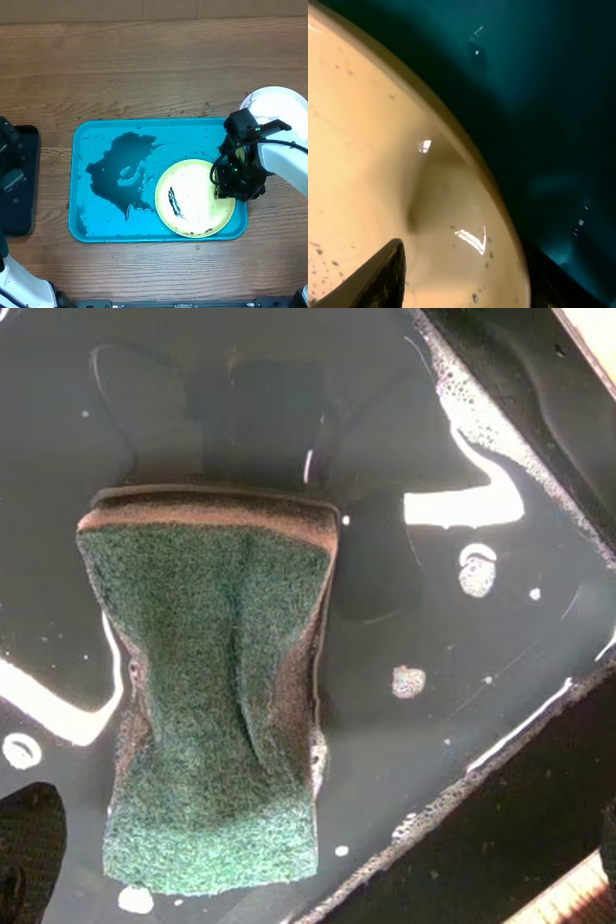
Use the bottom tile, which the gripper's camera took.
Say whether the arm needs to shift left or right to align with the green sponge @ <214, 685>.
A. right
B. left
B
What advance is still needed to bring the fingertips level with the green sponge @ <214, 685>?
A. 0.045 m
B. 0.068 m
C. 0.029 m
C
